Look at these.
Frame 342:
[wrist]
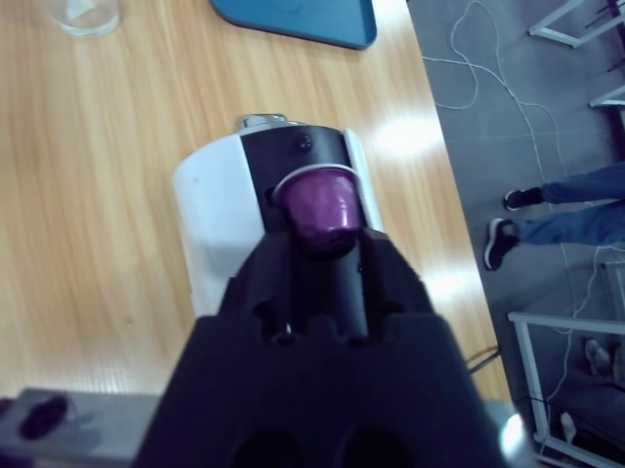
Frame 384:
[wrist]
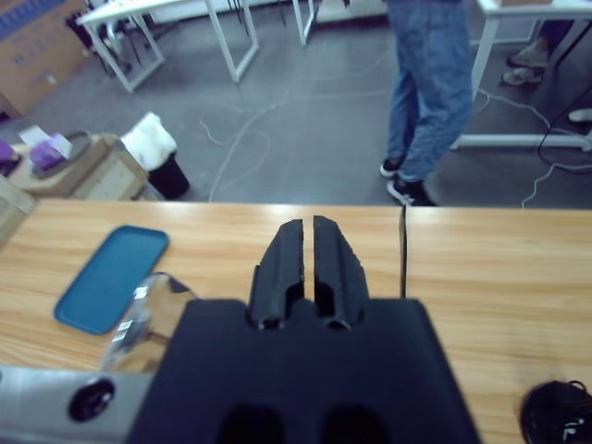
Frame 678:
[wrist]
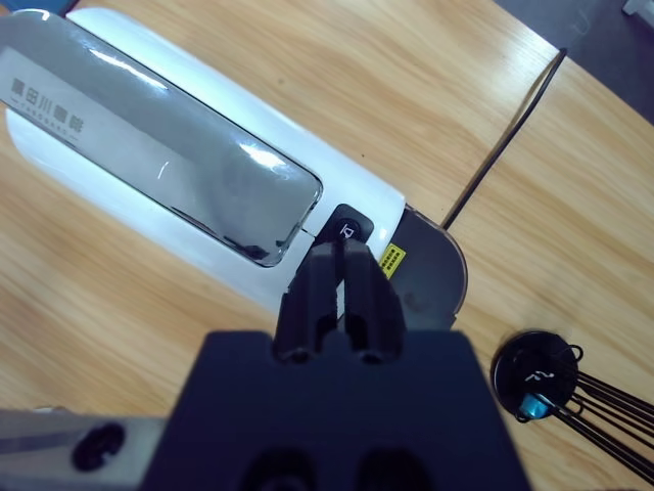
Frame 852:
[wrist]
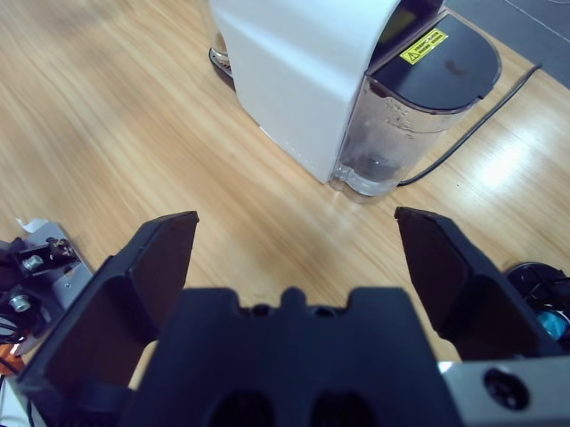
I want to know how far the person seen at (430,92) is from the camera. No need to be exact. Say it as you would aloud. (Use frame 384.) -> one hundred two centimetres
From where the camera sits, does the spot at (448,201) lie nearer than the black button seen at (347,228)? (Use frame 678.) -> no
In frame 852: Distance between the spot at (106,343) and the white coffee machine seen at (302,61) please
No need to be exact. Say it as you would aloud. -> twenty-three centimetres
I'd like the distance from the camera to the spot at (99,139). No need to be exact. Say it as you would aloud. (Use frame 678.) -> fourteen centimetres
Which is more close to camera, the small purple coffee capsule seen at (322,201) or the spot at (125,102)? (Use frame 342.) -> the small purple coffee capsule seen at (322,201)
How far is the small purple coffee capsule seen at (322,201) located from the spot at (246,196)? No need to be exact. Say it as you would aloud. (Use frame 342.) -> three centimetres
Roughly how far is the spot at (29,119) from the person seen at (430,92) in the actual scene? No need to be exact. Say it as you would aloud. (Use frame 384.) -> four hundred twenty-one centimetres
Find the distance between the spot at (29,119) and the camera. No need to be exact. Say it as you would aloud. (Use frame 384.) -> three hundred two centimetres
